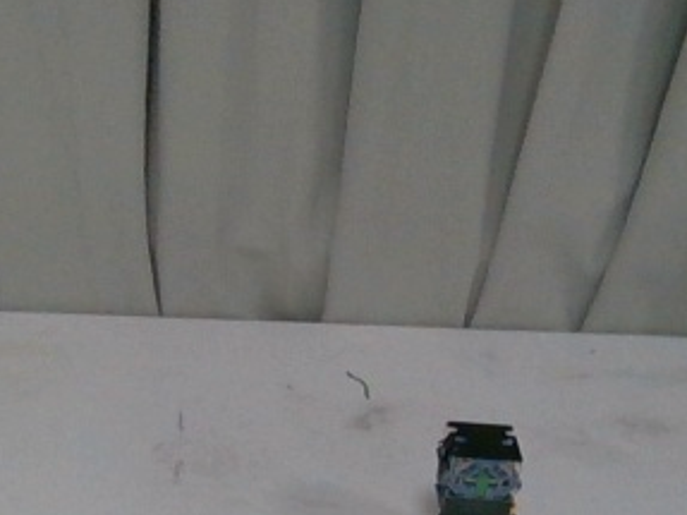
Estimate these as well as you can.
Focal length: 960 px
Q: what is distance of the yellow button near (470, 501) to the camera
(in cm) Number only.
A: 45.0
Q: Measure pixel (257, 274) to pixel (501, 113), straight line. (in cm) Number only.
A: 19.5
Q: Depth of pixel (501, 113) from the viewer? (in cm) Number only.
A: 63.8
